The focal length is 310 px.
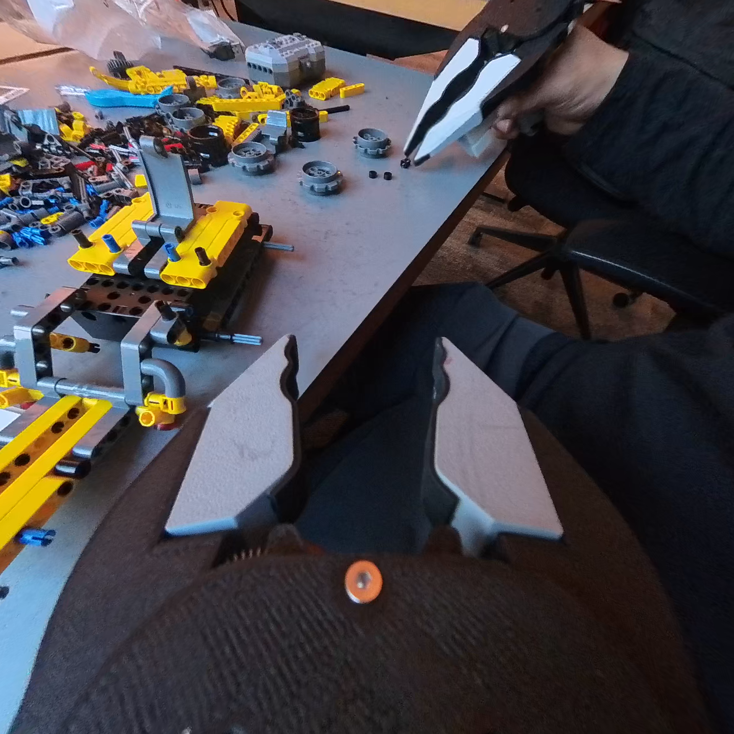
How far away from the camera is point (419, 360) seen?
309 millimetres

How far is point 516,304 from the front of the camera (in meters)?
1.122

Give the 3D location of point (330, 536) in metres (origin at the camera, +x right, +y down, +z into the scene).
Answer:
(-0.025, 0.114, 0.207)

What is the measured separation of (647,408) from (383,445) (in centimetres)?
16.3

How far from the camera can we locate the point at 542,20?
0.234m

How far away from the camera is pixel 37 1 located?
0.308m

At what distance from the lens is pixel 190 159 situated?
281 millimetres

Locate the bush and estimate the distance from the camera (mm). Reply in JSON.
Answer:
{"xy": [404, 162], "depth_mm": 301}

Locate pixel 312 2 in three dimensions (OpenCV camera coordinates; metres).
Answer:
(-0.089, -0.588, 0.497)

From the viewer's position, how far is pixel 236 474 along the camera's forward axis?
0.071 meters

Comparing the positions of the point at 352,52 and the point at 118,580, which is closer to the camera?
the point at 118,580

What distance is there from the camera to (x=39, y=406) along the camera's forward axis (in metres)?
0.137

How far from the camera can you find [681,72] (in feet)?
0.788

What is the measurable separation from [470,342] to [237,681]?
0.298 m

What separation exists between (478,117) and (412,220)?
10.7 centimetres

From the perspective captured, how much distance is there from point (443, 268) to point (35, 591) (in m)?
1.258

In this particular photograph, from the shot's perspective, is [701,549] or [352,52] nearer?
[701,549]

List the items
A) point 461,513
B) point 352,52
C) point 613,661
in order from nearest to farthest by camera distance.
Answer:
point 613,661
point 461,513
point 352,52
